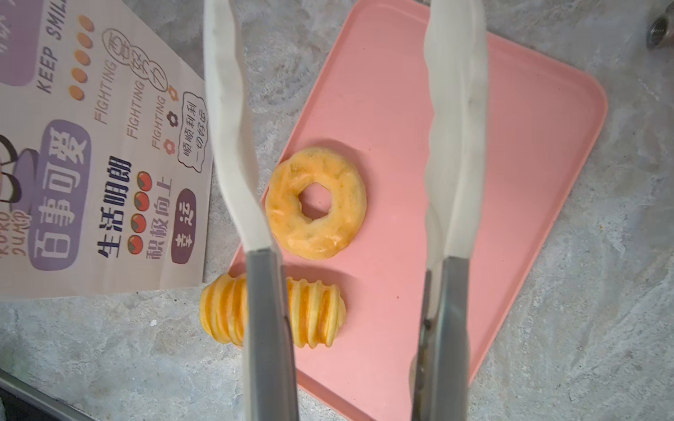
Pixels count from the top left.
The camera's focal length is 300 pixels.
Tell me the distance from the camera to pixel (28,65). Give it in centimeters. No need to be exact. Answer in JSON.
Answer:
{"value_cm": 20}
How far does pixel (556,175) lie from the point of view of this shot in centimeters? No need to be exact. Answer in JSON.
Answer:
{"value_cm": 28}
Tell me the distance from the viewpoint to pixel (159,65). Give it in centimeters. No need to be exact. Answer in JSON.
Answer:
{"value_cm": 28}
Please report the distance between the lens and pixel (408,155). Give it in centimeters. No need to be exact. Answer in JSON.
Answer:
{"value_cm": 32}
Estimate the camera's range to pixel (673,169). Give it in centimeters. No need to be exact. Answer in JSON.
Answer:
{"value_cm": 27}
Tell me the distance from the viewpoint to pixel (567,264). Give it in centimeters. No need to be exact. Answer in JSON.
Answer:
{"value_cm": 27}
